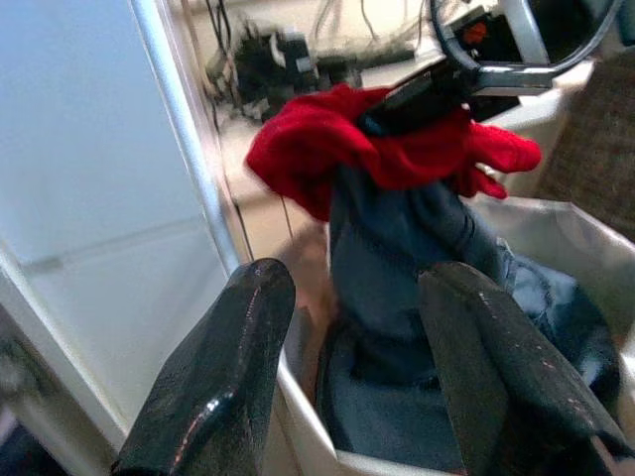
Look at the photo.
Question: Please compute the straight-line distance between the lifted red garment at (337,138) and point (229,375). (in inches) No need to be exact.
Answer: Approximately 8 in.

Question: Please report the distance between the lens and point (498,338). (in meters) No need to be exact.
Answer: Its depth is about 0.07 m.

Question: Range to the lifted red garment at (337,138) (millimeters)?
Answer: Its depth is about 250 mm.

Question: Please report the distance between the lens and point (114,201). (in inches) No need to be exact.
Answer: Roughly 10 in.

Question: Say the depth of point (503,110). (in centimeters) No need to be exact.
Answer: It's 24 cm away.

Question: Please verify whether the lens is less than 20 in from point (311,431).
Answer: yes

